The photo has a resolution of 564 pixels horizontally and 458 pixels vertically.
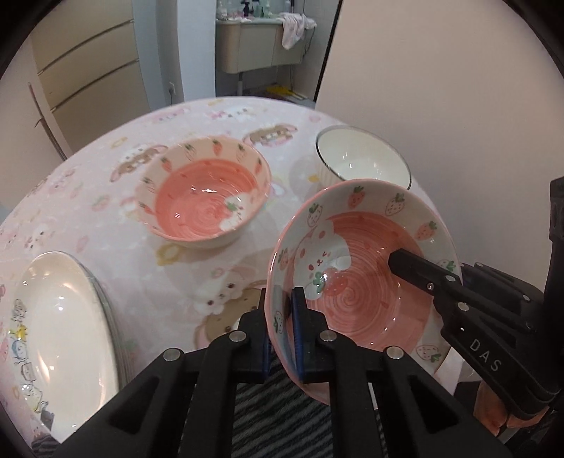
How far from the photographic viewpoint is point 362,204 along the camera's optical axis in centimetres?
12.2

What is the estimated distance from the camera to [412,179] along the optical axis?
0.305 metres

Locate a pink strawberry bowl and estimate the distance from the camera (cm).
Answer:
[367, 278], 14.9 cm

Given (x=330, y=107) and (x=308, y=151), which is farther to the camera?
(x=330, y=107)

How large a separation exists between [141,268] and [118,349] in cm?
8.9

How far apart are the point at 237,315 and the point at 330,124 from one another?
34.4cm

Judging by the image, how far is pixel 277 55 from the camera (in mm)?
1214

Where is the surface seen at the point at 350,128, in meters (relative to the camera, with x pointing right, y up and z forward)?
(0.087, 0.139, 0.240)

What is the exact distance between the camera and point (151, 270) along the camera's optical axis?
0.608 feet

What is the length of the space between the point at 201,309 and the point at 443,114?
50.7 centimetres

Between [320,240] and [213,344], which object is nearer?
[213,344]

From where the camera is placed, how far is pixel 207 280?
0.189m

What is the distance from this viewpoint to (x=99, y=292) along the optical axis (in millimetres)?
126

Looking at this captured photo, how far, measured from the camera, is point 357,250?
0.147 m

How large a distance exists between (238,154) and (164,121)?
0.770 feet

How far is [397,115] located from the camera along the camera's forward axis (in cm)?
36.8

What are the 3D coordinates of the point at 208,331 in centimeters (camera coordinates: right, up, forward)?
(-6.3, -8.1, 16.7)

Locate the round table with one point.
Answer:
[106, 211]

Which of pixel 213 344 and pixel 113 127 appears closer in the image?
pixel 213 344
